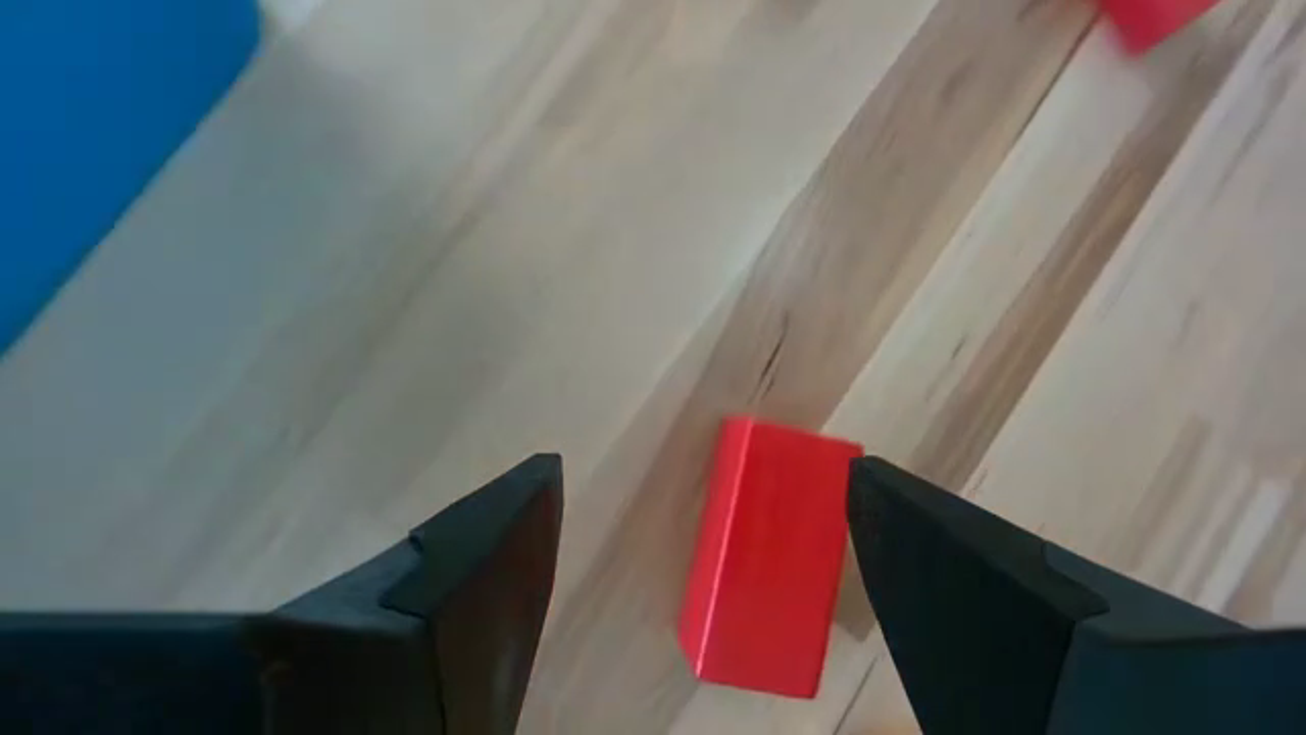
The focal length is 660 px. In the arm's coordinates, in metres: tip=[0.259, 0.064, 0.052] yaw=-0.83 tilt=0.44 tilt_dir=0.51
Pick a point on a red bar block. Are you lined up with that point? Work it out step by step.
Red bar block: pixel (768, 552)
Spot straight below the gripper: (670, 466)
Error right in the picture ≈ 0.019 m
Error up in the picture ≈ -0.019 m
Picture right, in the arm's axes = (cos(yaw), sin(yaw)) = (cos(-0.83), sin(-0.83)) = (0.675, -0.738)
Picture up, in the arm's axes = (-sin(yaw), cos(yaw)) = (0.738, 0.675)
Move = error right × picture right + error up × picture up = 0.019 × (0.675, -0.738) + (-0.019) × (0.738, 0.675) = (-0.001, -0.027) m
Target = tip + move = (0.259, 0.064) + (-0.001, -0.027) = (0.258, 0.037) m
Distance to move = √((-0.001)² + (-0.027)²) = 0.027 m
Lined up (within 0.02 m)? 0.027 ≥ 0.02, so no
